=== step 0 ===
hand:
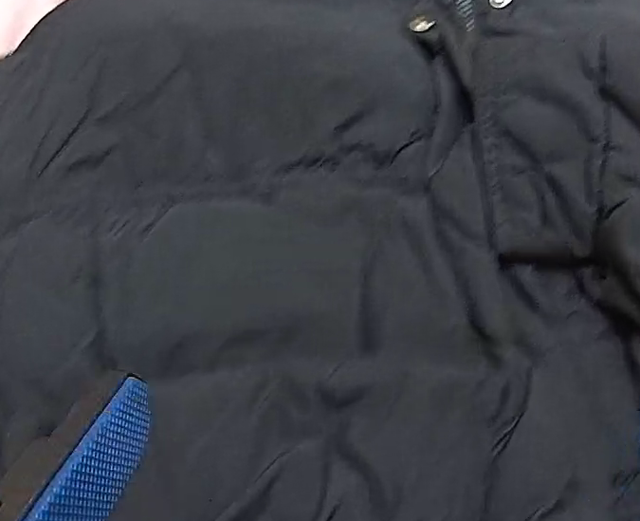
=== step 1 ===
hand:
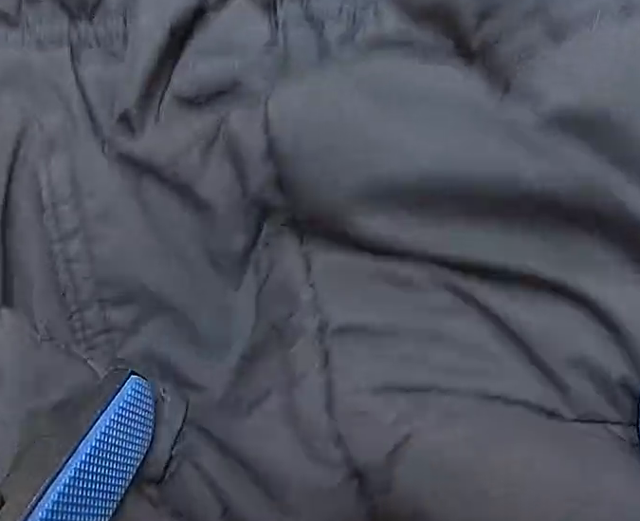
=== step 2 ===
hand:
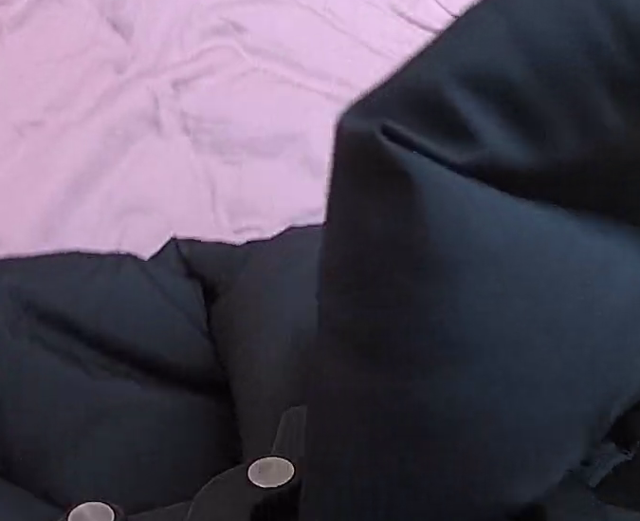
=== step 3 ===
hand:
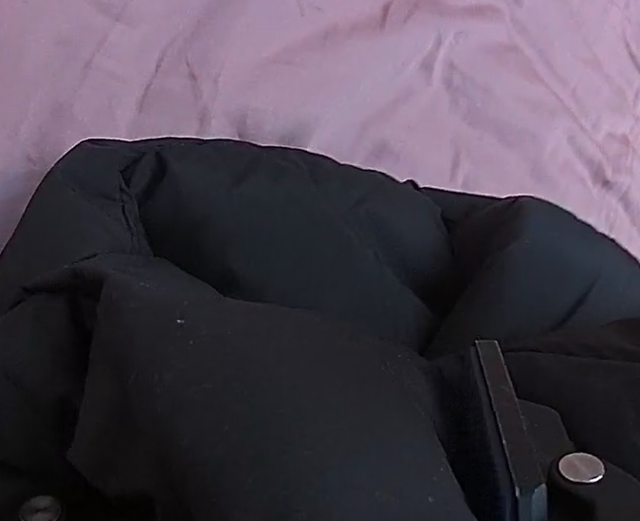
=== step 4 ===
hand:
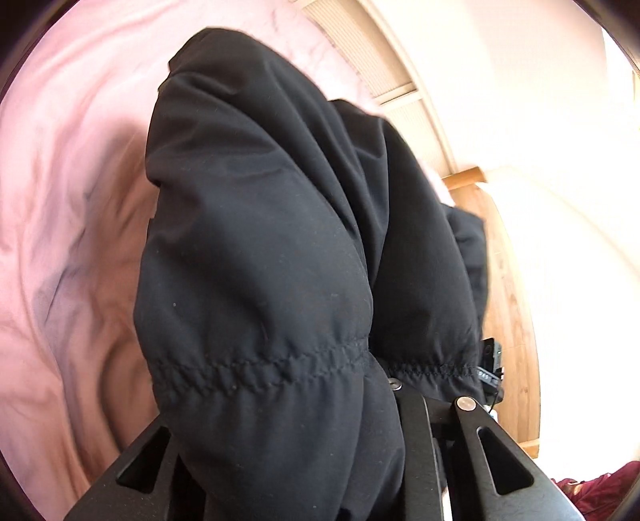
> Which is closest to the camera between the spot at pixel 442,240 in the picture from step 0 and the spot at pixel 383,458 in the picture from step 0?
The spot at pixel 383,458 in the picture from step 0.
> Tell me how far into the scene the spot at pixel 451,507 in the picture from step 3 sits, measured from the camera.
0.071 meters.
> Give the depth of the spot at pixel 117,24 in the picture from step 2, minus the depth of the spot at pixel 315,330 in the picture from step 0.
0.060 meters.
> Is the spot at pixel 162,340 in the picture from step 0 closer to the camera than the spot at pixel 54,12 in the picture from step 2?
Yes.
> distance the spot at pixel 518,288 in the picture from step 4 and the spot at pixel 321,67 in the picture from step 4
1.320 meters.
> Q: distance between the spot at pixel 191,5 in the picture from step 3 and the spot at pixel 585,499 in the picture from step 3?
0.173 meters.
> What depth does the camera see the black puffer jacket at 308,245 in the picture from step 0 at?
0.239 meters.
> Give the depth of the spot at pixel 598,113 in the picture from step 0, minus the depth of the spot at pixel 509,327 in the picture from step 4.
-0.753 meters.
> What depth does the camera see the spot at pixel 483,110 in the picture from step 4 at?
0.933 meters.
